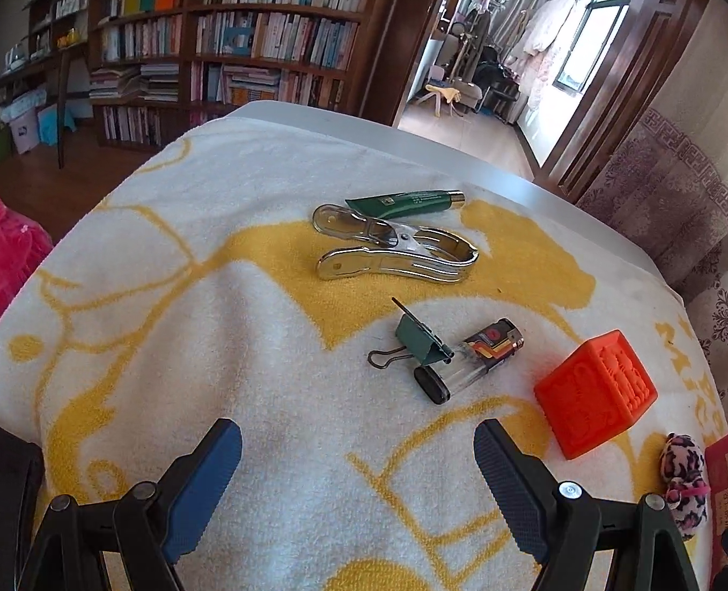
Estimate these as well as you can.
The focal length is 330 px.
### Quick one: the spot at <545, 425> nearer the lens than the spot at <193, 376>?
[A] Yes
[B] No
[B] No

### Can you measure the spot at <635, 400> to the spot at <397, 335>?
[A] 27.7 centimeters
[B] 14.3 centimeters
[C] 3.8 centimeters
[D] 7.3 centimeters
[B] 14.3 centimeters

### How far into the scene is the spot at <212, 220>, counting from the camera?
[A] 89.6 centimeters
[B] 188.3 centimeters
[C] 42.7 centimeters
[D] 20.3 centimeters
[D] 20.3 centimeters

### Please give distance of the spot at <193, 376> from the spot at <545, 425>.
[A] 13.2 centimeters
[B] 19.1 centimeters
[B] 19.1 centimeters

